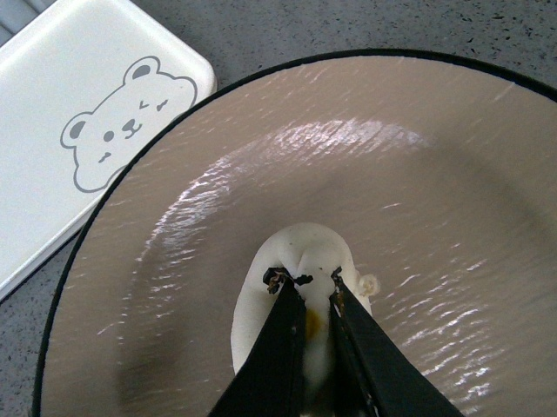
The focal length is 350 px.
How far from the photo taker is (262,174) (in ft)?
0.535

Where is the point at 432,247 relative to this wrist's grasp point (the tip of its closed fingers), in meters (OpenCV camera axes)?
(0.049, -0.009, 0.027)

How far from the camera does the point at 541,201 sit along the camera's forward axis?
0.112m

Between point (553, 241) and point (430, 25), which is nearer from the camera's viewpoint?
point (553, 241)

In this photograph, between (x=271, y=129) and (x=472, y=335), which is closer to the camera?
(x=472, y=335)

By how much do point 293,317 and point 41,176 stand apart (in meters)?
0.278

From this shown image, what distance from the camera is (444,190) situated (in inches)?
5.21

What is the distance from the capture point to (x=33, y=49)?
36.1cm

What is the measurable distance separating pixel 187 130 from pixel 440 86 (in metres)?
0.110

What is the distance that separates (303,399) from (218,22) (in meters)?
0.284

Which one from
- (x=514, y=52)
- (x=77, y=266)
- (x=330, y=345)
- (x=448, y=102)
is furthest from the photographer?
(x=514, y=52)

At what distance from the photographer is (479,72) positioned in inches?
4.82

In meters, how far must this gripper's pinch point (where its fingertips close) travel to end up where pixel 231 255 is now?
0.063

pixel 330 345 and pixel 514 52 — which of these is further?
pixel 514 52

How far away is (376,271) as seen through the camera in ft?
0.436

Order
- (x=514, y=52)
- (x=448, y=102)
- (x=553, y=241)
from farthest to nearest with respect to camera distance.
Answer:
(x=514, y=52)
(x=448, y=102)
(x=553, y=241)

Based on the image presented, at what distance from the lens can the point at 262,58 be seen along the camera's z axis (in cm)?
24.0

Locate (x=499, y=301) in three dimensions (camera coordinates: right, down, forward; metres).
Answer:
(0.073, 0.029, 0.113)

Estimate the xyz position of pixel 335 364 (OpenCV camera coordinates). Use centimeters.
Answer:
(1.3, 3.4, 7.7)

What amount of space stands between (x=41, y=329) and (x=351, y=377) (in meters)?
0.217

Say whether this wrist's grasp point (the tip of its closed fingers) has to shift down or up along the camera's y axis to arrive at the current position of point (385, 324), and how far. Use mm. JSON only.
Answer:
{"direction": "down", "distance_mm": 18}

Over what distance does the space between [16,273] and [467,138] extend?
264 millimetres

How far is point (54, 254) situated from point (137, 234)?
0.112 metres

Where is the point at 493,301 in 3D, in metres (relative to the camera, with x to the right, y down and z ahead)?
(0.071, 0.029, 0.114)

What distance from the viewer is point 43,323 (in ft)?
0.696

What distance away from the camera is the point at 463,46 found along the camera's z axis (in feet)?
0.622

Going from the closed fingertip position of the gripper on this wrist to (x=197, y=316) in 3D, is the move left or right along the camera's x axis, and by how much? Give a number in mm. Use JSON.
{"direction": "left", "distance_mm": 44}
